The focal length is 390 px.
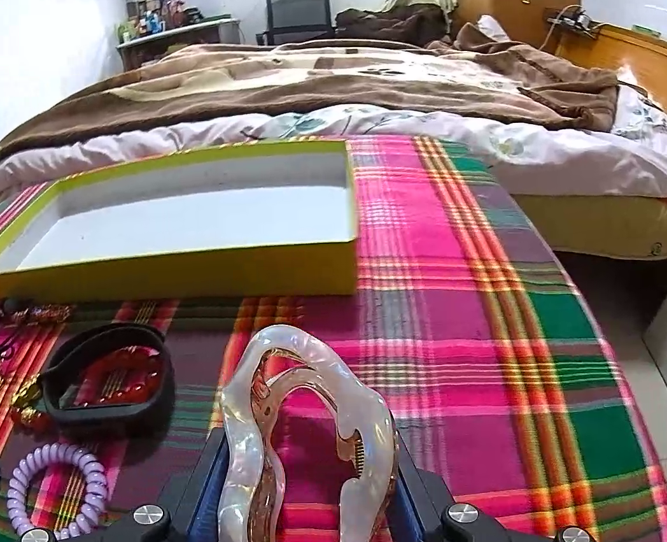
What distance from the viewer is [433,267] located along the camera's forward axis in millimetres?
226

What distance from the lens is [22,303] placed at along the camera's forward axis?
0.645 feet

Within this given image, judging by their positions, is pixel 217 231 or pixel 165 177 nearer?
pixel 217 231

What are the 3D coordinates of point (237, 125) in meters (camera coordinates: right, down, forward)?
(-0.164, -0.265, 0.651)

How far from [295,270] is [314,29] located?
2.71 m

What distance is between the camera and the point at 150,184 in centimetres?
31.6

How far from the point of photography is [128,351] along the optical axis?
0.556 feet

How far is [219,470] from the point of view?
0.09m

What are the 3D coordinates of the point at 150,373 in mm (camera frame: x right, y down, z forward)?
(-84, 45, 160)

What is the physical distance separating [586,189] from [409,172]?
550 mm

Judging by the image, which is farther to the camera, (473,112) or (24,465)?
(473,112)

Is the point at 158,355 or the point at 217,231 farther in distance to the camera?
the point at 217,231

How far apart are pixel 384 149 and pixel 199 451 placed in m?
0.33

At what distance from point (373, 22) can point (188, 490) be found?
2.61 m

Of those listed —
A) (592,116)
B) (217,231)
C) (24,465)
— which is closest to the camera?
(24,465)

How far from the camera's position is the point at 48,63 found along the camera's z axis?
4.646 ft

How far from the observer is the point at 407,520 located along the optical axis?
0.234 feet

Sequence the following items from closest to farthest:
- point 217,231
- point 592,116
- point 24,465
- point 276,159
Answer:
1. point 24,465
2. point 217,231
3. point 276,159
4. point 592,116

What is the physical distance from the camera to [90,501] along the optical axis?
10.7cm

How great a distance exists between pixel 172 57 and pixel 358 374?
1.94m

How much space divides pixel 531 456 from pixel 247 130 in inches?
25.37

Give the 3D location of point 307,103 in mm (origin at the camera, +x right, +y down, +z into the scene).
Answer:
(-45, -329, 716)

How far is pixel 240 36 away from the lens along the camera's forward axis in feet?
7.81
